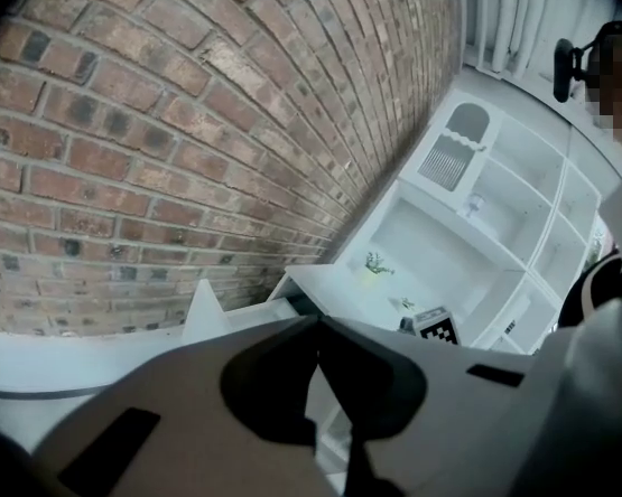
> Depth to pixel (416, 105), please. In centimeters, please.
About 61.8 cm
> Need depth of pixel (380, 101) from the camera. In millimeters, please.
About 455 mm
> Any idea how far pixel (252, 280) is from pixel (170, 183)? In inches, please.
About 18.9 in
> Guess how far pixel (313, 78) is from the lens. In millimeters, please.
About 280 mm
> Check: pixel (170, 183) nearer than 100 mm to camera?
No
